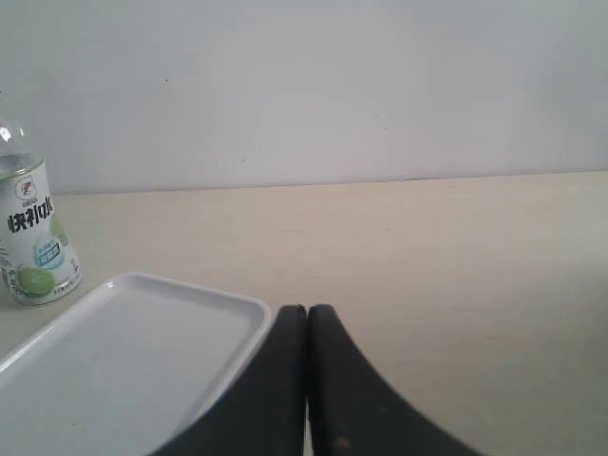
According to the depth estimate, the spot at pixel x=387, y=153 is 71.2 cm from the camera.
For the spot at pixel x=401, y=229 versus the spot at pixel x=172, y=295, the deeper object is the spot at pixel x=401, y=229.
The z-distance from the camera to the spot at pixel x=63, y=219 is 61.1 cm.
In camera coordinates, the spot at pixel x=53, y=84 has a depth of 64.4 cm.
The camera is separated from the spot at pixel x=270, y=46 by 62.3 cm.
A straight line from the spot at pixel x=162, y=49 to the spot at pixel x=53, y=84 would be 16.1 cm long.
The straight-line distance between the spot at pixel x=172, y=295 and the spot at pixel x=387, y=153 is 39.8 cm.
